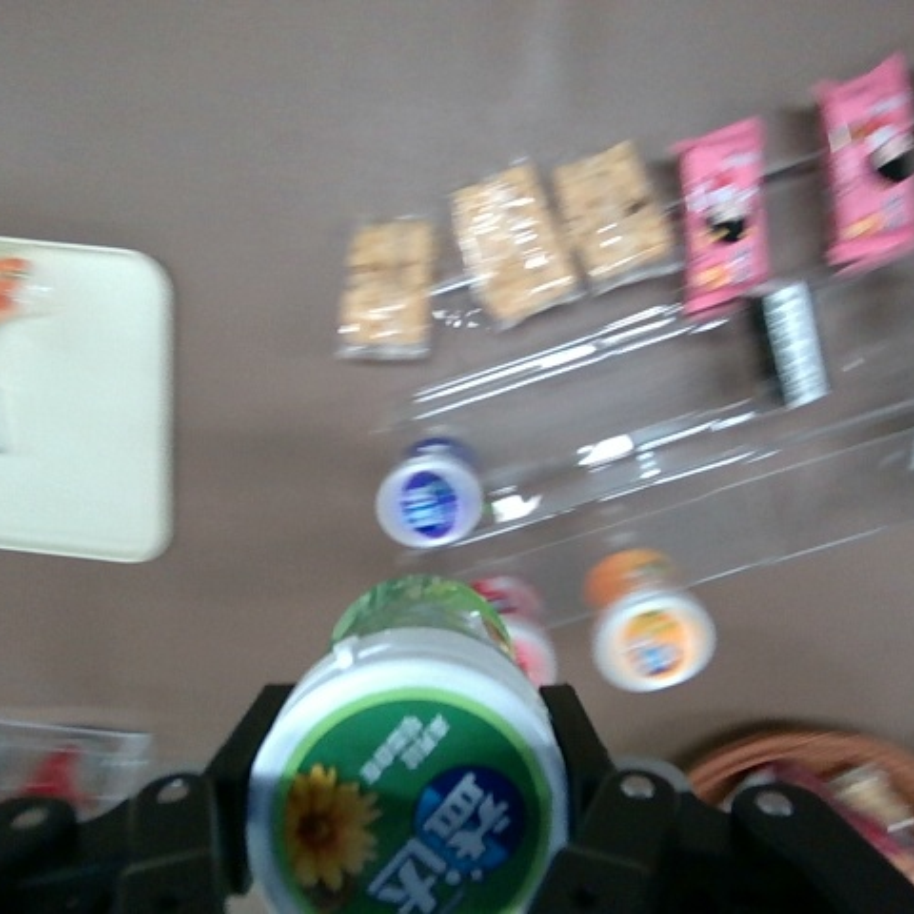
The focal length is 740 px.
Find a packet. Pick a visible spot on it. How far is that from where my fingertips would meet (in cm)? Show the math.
Where the fingertips would meet: pixel (425, 710), depth: about 15.5 cm
Packet: pixel (718, 162), depth: about 49.8 cm
Forward = object depth - fingertip depth = 49.8 - 15.5 = 34.3 cm
Right of the fingertips: about 17.9 cm
Down from the fingertips: about -25.5 cm
Distance = sqrt(forward^2 + right^2 + down^2) = sqrt(34.3^2 + 17.9^2 + (-25.5)^2) = 46.3 cm
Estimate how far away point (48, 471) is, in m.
0.630
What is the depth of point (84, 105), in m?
0.566
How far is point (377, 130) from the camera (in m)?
0.562
